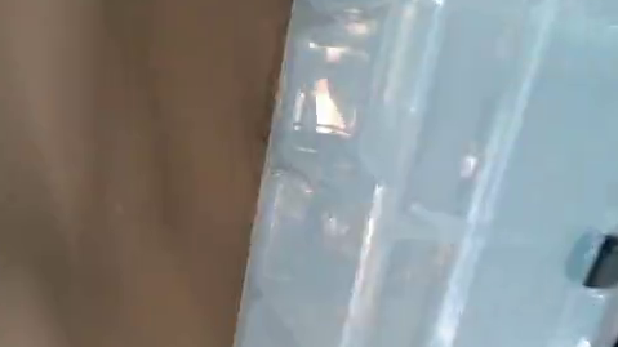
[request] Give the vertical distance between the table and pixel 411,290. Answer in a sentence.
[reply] It's 0.7 in up.
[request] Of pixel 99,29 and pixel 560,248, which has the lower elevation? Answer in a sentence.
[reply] Pixel 99,29 is lower.
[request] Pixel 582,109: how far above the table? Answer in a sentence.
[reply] Its height is 0.9 in.
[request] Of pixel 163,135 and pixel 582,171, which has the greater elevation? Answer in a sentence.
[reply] Pixel 582,171 is higher.
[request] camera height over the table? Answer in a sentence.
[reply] It's 7.6 in up.
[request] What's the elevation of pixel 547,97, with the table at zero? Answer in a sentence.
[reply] It's 0.6 in up.
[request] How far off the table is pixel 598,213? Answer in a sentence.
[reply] Its height is 1.5 in.
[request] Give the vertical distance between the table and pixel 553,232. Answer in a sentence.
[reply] It's 1.2 in up.
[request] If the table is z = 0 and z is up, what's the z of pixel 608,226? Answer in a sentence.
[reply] Its height is 1.6 in.
